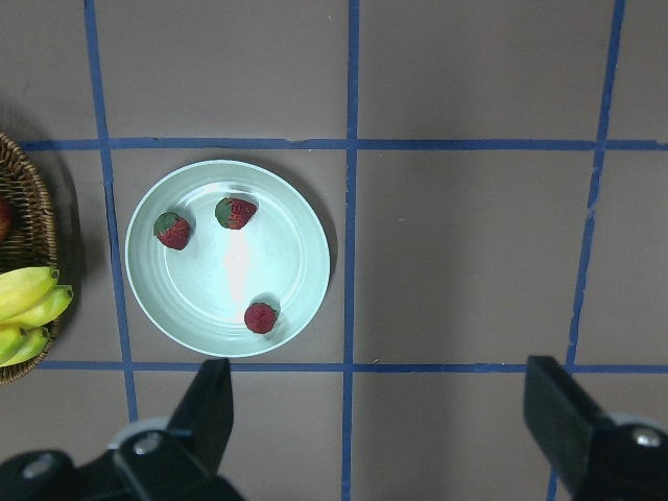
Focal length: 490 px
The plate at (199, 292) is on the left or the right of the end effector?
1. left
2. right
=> 1.
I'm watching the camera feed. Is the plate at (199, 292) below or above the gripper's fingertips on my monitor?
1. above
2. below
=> 1.
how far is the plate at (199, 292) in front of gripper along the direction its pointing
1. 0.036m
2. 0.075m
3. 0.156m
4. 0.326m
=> 4.
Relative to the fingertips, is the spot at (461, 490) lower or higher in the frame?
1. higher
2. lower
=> 2.
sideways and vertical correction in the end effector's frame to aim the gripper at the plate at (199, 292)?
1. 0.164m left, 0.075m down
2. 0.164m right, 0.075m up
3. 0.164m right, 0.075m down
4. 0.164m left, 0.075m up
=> 1.
